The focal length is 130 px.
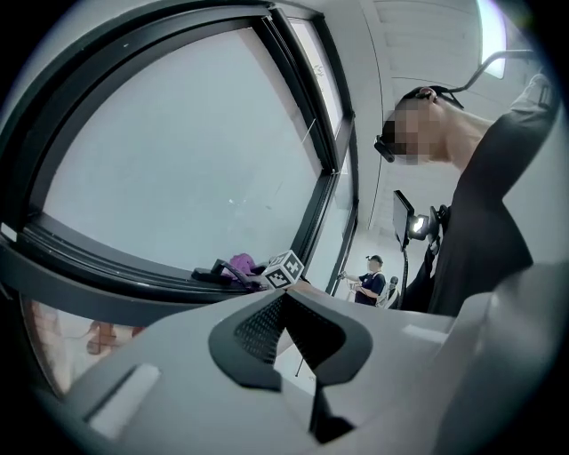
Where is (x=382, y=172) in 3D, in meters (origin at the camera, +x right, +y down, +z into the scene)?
(1.424, -0.791, 1.635)

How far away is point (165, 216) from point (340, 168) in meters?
0.95

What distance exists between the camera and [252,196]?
0.42m

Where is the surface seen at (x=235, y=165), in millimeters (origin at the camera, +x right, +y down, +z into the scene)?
(-139, -170, 341)

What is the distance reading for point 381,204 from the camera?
7.954 ft

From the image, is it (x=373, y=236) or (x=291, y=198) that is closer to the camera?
(x=291, y=198)

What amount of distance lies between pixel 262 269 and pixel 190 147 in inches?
15.84

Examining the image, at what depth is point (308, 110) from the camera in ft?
1.51

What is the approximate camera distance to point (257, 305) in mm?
79

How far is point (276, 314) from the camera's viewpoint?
9.0 cm

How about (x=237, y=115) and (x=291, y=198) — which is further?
(x=291, y=198)

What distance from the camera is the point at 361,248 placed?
3.31 metres

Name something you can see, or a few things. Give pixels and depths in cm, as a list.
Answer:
- cloth [239, 264]: 42.0 cm

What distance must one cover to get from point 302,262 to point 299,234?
155 mm

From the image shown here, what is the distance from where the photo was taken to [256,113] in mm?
338

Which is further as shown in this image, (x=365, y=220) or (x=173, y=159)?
(x=365, y=220)

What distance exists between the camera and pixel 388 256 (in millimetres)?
3048

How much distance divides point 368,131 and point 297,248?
5.138 ft
